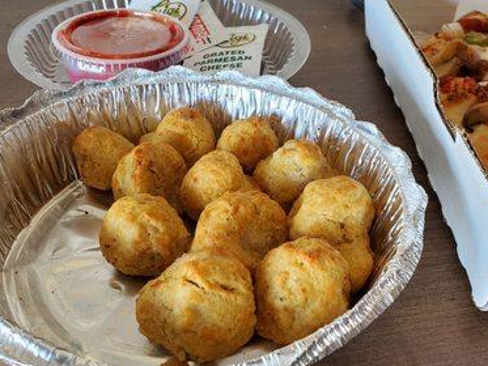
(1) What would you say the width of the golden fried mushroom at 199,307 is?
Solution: 4.4 cm.
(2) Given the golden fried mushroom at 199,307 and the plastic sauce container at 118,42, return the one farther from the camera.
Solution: The plastic sauce container.
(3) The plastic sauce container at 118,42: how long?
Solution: 6.7 cm.
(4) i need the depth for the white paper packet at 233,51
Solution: 54.6 cm.
